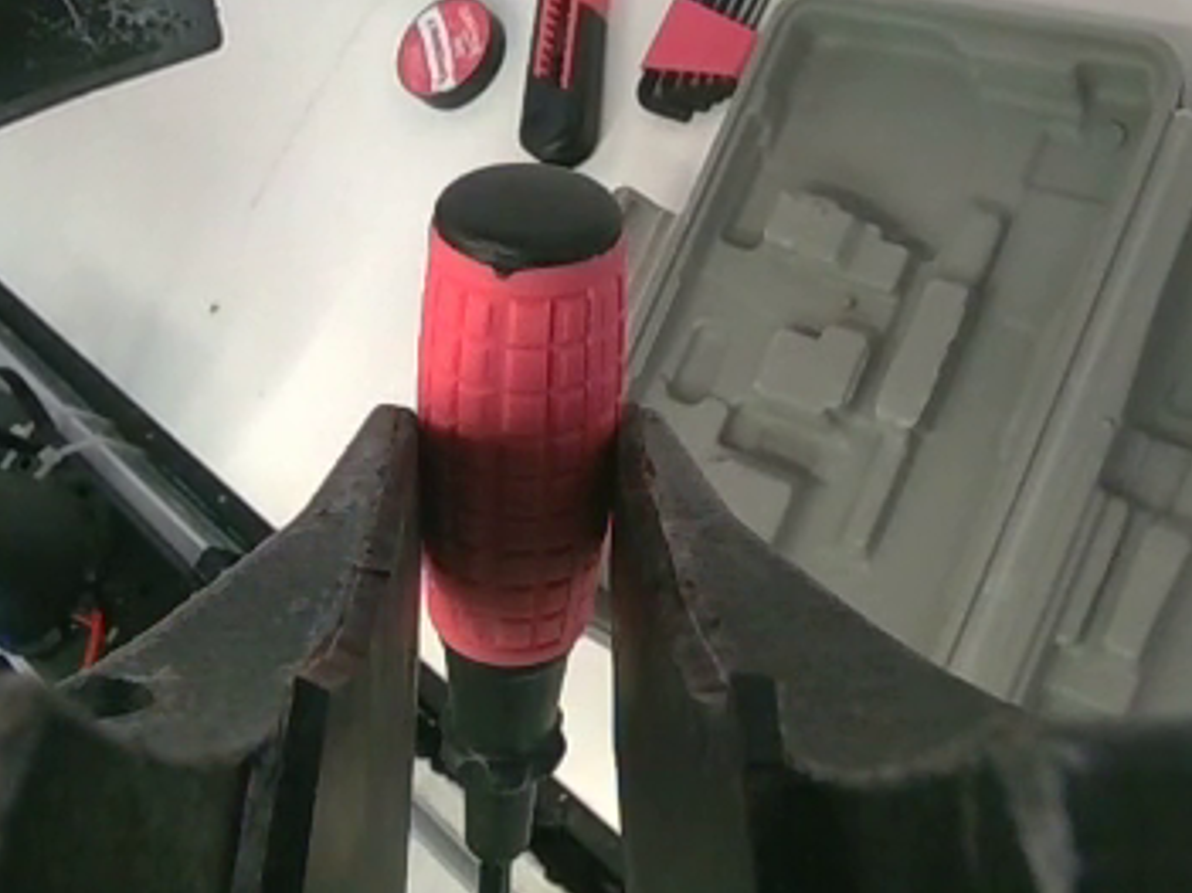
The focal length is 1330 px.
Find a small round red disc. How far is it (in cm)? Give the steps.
Pixel: (453, 42)
Edges: (411, 92), (491, 13)
Apparent span = √((491 - 411)² + (92 - 13)²) = 112 px
Actual span ≈ 4.2 cm
Depth = focal length × actual span / apparent span = 1330 × 4.2 / 112 = 49.9 cm
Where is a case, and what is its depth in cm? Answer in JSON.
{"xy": [1156, 409], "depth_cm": 31.5}
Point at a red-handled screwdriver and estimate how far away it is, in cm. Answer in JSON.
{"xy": [521, 307], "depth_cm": 12.5}
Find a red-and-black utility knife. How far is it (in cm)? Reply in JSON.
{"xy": [562, 120], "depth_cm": 44.3}
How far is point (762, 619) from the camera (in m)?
0.088
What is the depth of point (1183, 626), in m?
0.298
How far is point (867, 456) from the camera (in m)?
0.355
